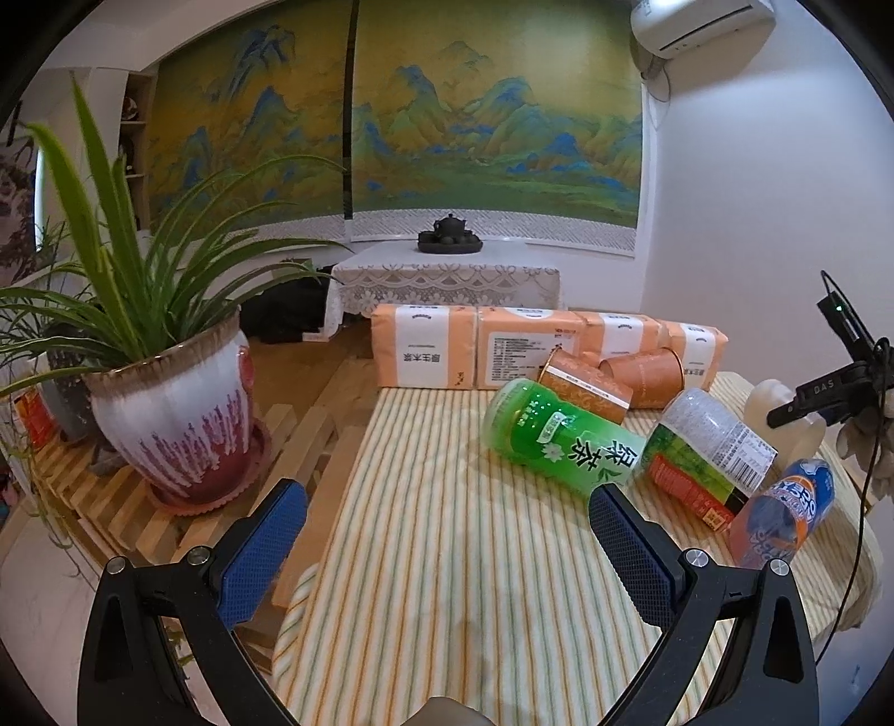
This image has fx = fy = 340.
Prompt: Would it be accurate to say the green bottle at [529, 424] is farther from the camera than the landscape mural at [485, 104]?
Response: no

Prompt: If the potted plant at [166, 369] were pushed sideways until it fit snugly against the landscape mural at [485, 104], which way would it travel in the photo, left or right?
Response: right

Prompt: To narrow the gap between the potted plant at [166, 369] and the landscape mural at [485, 104] by nudging only the landscape mural at [485, 104], which side of the landscape mural at [485, 104] do you touch, right or left, in the camera's view?
Response: right

Prompt: A time-of-flight sensor at the camera times light round trips. Which gives the shorter round trip: the potted plant at [166, 369] or the green bottle at [529, 424]?
Response: the potted plant

